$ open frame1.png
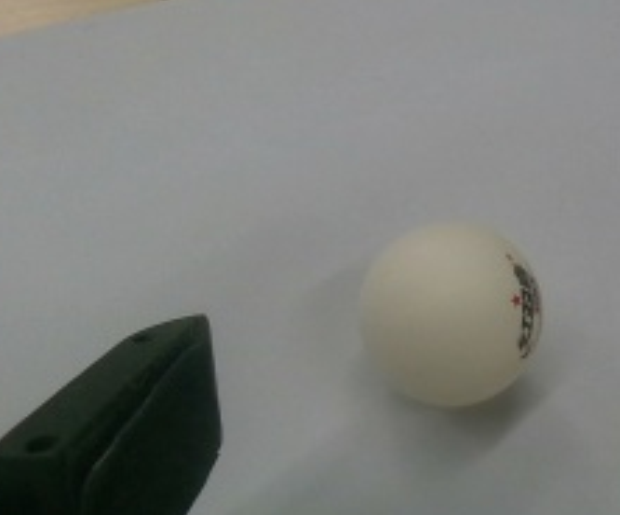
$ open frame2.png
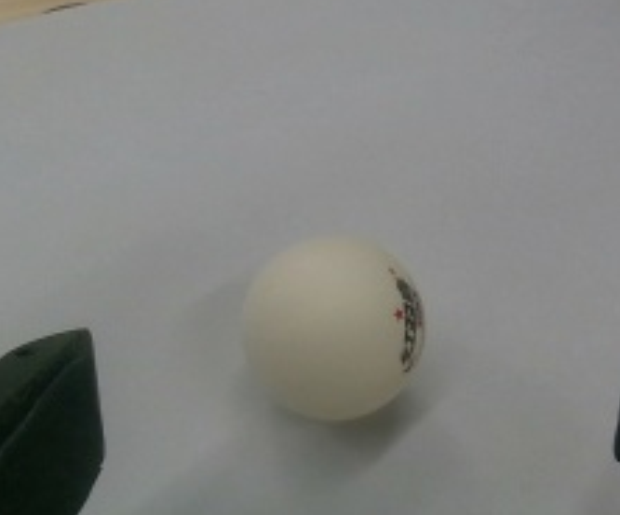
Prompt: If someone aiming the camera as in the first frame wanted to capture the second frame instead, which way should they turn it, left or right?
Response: right

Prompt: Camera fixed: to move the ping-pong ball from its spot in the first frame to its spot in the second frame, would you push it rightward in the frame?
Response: no

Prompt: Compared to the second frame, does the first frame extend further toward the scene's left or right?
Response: left

